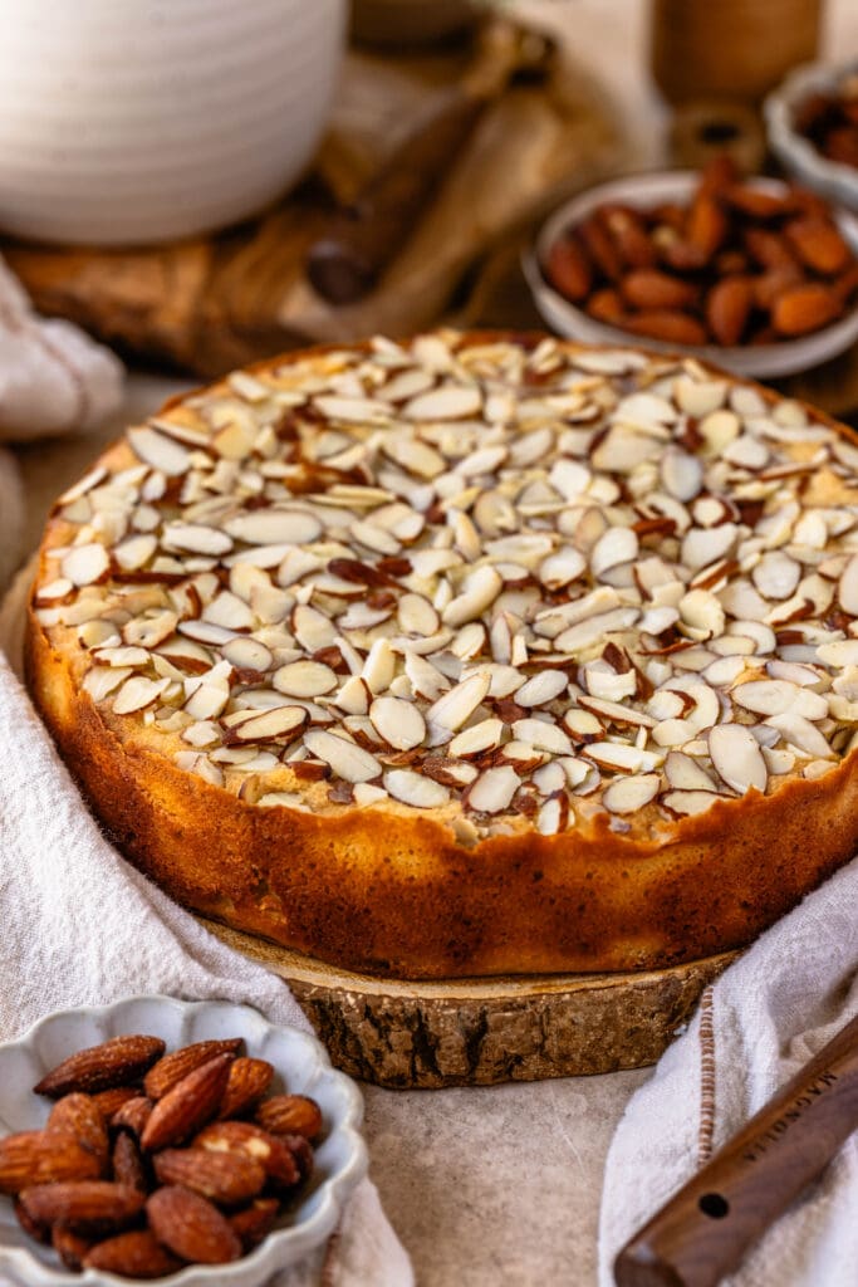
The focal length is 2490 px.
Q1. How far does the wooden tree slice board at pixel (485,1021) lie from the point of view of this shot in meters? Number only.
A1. 0.540

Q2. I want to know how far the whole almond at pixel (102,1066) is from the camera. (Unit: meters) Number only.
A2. 0.514

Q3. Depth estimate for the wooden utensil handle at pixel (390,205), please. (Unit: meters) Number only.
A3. 0.777

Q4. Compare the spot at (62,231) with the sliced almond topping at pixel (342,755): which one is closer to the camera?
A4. sliced almond topping at pixel (342,755)

